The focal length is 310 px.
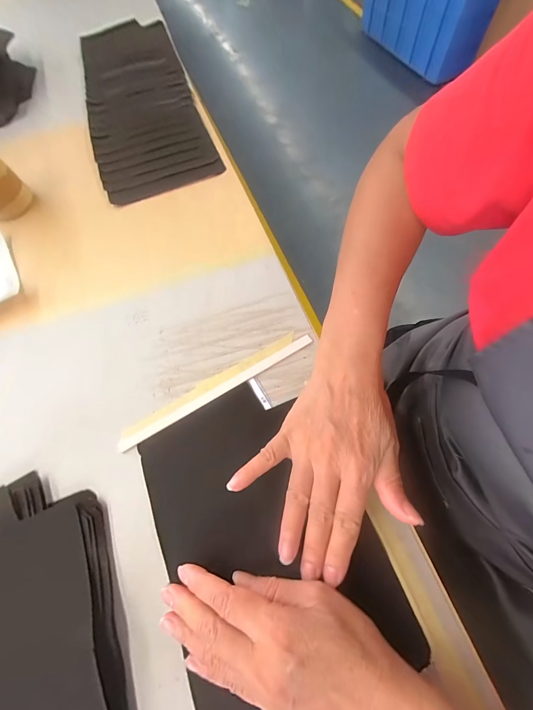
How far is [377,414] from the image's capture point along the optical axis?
9.63 inches

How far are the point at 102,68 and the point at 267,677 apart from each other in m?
0.834

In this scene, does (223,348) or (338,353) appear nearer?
(338,353)

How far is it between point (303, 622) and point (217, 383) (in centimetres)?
20.3

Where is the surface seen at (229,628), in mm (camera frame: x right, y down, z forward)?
(-25, 184, 209)

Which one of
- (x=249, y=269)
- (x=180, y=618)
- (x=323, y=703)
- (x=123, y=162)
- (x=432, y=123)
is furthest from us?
(x=123, y=162)

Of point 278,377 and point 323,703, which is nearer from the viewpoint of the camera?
point 323,703

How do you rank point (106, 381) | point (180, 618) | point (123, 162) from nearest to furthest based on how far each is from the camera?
point (180, 618), point (106, 381), point (123, 162)

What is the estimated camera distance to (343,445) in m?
0.237

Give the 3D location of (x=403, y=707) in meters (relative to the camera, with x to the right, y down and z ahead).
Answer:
(0.077, 0.199, 0.175)

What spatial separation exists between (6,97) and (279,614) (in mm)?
795

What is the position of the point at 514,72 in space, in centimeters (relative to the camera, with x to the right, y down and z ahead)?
(15.7, -17.9, 19.7)

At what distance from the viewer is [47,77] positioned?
586 mm

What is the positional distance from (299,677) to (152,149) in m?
0.597

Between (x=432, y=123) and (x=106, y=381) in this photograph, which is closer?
(x=432, y=123)

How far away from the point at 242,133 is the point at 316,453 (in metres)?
2.206

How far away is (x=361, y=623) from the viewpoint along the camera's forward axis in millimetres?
209

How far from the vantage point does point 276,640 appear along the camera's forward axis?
19.2cm

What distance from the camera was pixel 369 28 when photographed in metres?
1.978

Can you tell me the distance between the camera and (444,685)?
0.217 meters

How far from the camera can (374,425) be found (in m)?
0.241

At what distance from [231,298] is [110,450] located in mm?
204

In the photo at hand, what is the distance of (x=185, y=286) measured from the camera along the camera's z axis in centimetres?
37.9
